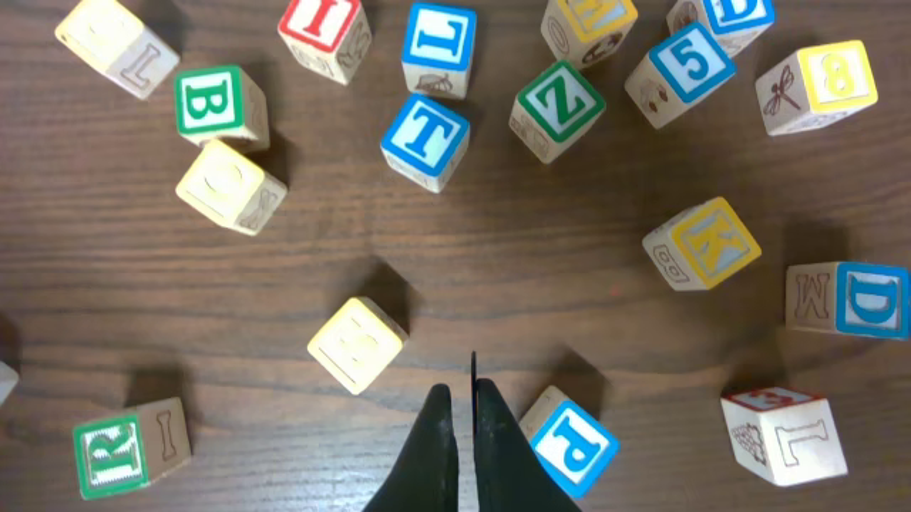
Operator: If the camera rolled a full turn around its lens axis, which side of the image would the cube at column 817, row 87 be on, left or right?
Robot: right
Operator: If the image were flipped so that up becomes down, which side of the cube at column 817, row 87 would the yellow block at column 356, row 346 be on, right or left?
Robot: left
